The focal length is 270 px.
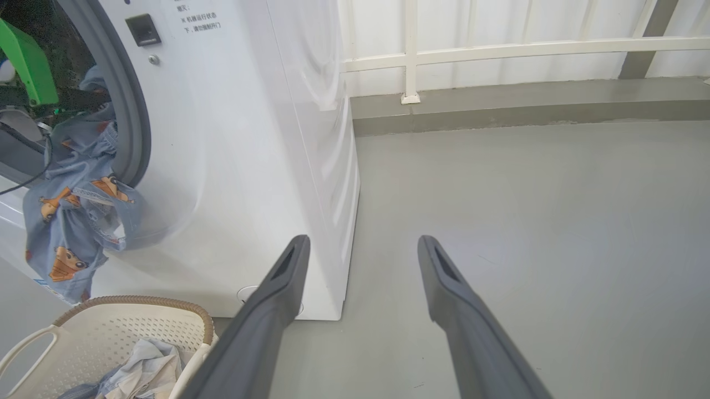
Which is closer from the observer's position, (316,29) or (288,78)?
(288,78)

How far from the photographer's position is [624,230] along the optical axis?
21.23 inches

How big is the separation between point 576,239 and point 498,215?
15.2cm

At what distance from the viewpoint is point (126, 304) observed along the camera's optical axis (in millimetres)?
409

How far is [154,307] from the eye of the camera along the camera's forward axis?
1.319 ft

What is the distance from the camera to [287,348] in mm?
448

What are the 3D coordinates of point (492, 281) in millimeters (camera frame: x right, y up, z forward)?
(257, -152, 494)

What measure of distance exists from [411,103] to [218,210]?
35.53 inches

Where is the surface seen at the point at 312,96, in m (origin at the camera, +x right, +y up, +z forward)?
(-0.046, 0.118, 0.318)

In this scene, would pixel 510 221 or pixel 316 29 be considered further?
pixel 510 221

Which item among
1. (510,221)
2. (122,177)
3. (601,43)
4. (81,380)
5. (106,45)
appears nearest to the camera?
(106,45)

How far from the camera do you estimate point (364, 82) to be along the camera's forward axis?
42.21 inches

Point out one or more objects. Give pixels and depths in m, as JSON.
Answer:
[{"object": "basket", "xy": [127, 327], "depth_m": 0.439}, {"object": "washing machine", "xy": [249, 139], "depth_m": 0.239}, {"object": "white railing", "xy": [499, 50], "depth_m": 0.877}, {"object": "low grey kerb", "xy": [527, 108], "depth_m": 0.922}, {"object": "grey gasket", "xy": [136, 122], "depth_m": 0.257}]

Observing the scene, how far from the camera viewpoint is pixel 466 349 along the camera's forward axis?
0.209 ft

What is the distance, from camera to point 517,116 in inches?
37.11

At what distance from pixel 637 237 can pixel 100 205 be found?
2.888 ft

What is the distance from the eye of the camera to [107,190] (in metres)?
0.287

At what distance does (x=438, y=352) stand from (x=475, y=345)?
414 mm
